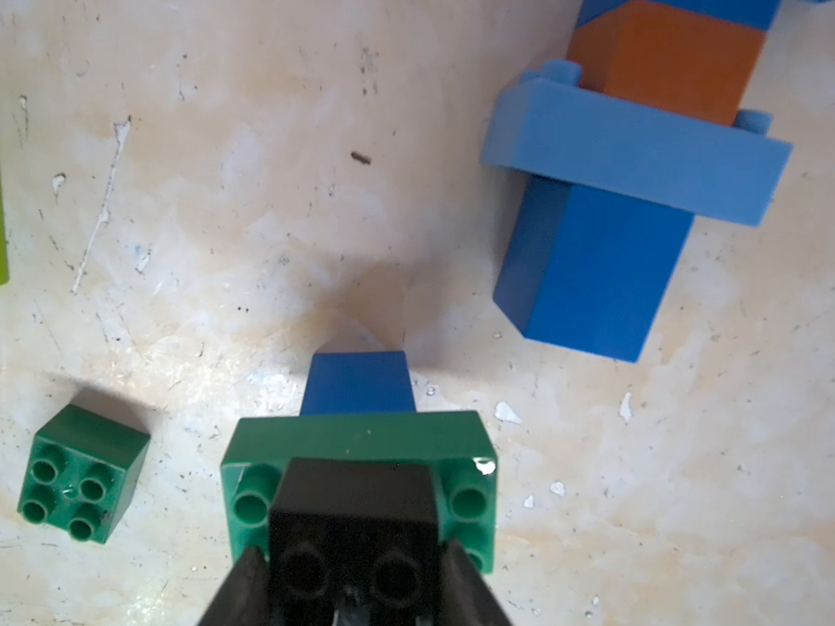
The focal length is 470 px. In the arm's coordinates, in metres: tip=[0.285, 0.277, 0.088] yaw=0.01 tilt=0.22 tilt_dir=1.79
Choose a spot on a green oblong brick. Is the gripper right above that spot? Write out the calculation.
Green oblong brick: at (359, 438)
Where the gripper would land: (352, 568)
Error right in the image ≈ 0.001 m
Error up in the image ≈ 0.017 m
Image right, in the arm's axes = (cos(yaw), sin(yaw)) = (cos(0.01), sin(0.01)) = (1.000, 0.010)
Image up, in the arm's axes = (-sin(yaw), cos(yaw)) = (-0.010, 1.000)
Move = error right × image right + error up × image up = 0.001 × (1.000, 0.010) + 0.017 × (-0.010, 1.000) = (0.001, 0.017) m
Target = tip + move = (0.285, 0.277) + (0.001, 0.017) = (0.286, 0.294) m
Distance to move = √(0.001² + 0.017²) = 0.017 m
Lined up (within 0.02 m)? 0.017 < 0.02, so yes
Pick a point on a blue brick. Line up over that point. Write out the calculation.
Blue brick: at (359, 382)
Where the gripper would land: (352, 568)
Error right in the image ≈ 0.000 m
Error up in the image ≈ 0.016 m
Image right, in the arm's axes = (cos(yaw), sin(yaw)) = (cos(0.01), sin(0.01)) = (1.000, 0.010)
Image up, in the arm's axes = (-sin(yaw), cos(yaw)) = (-0.010, 1.000)
Move = error right × image right + error up × image up = 0.000 × (1.000, 0.010) + 0.016 × (-0.010, 1.000) = (0.000, 0.016) m
Target = tip + move = (0.285, 0.277) + (0.000, 0.016) = (0.285, 0.293) m
Distance to move = √(0.000² + 0.016²) = 0.016 m
Already lined up (within 0.02 m)? 0.016 < 0.02, so yes
